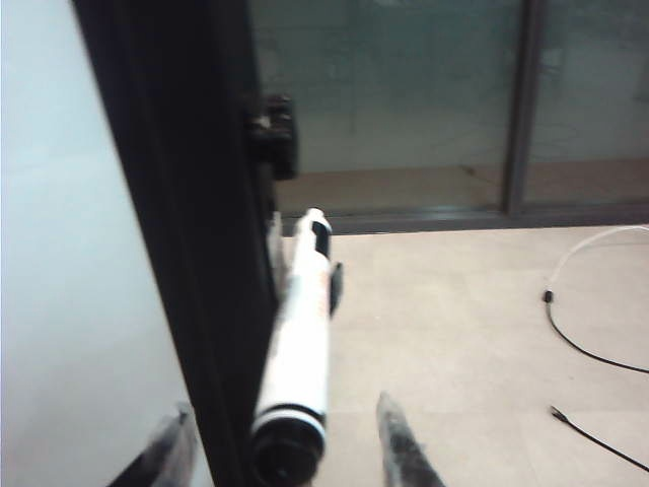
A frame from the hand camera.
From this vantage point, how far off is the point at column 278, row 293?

Relative to the camera, the point at column 278, row 293 sits at a depth of 13.9 centimeters.

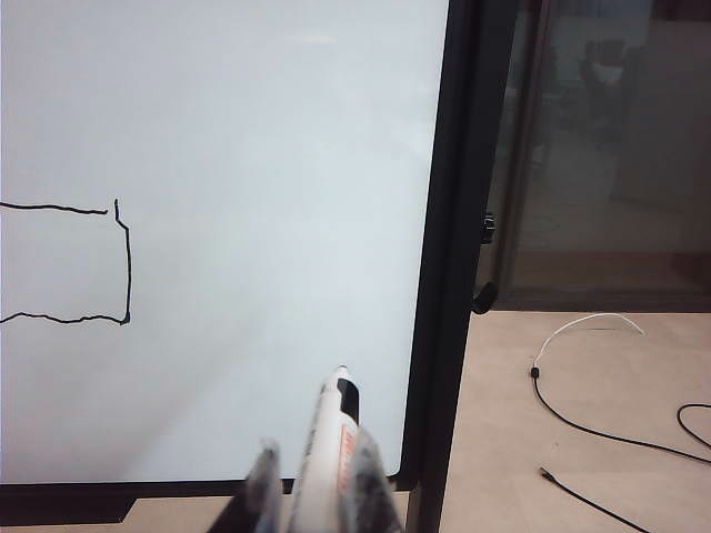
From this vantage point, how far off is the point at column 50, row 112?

Relative to the camera, the point at column 50, row 112 sits at a depth of 29.6 centimeters.

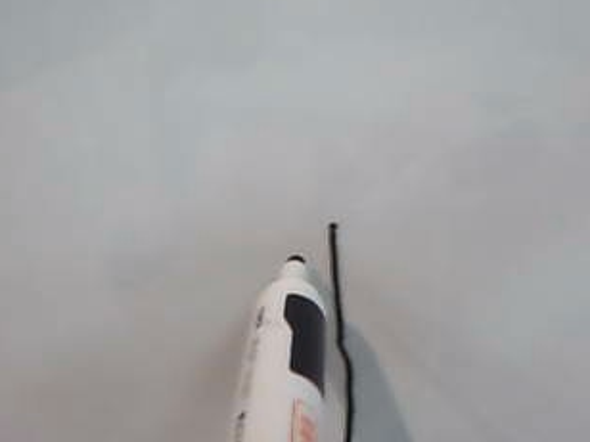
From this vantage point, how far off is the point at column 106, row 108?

Relative to the camera, the point at column 106, row 108 sits at a depth of 22.7 centimeters.

